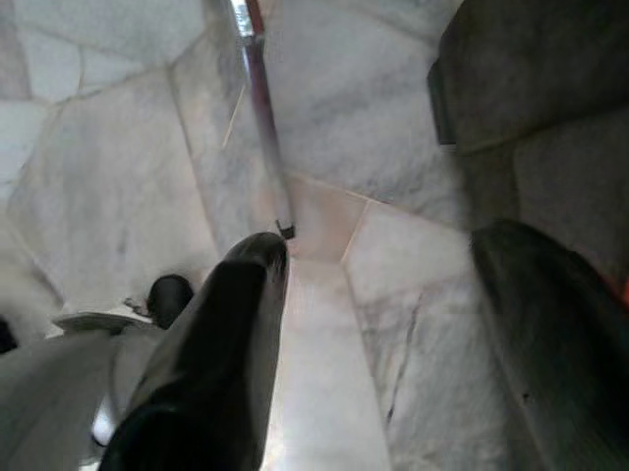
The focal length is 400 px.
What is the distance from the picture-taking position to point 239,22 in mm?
309

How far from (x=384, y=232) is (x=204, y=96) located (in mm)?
369

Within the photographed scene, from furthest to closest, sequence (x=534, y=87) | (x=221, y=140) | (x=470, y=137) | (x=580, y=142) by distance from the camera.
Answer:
(x=221, y=140), (x=470, y=137), (x=534, y=87), (x=580, y=142)

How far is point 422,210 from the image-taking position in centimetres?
69.3

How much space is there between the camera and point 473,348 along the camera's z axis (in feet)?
2.356

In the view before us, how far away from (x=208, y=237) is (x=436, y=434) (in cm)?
53.1

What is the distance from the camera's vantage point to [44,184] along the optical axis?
23.64 inches

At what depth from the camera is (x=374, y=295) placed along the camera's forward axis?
26.97 inches

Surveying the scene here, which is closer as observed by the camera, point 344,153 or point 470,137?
point 470,137

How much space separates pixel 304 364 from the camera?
2.194 feet

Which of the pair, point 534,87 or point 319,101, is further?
point 319,101

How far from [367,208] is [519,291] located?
60.4cm

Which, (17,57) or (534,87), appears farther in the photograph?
(17,57)

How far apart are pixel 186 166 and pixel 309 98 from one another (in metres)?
0.228

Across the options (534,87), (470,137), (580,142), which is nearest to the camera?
(580,142)

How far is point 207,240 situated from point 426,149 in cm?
40.0

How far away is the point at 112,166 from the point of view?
0.613m

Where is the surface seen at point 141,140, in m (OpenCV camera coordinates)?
(-0.270, -0.142, 0.618)

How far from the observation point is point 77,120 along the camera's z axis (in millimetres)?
604

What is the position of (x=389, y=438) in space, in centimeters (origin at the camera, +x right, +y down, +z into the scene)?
(13.2, 36.3, 69.8)

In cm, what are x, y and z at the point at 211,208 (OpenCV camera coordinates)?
(-16.4, -3.8, 63.7)

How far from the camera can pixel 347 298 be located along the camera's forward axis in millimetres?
678

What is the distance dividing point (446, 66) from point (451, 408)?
579 millimetres
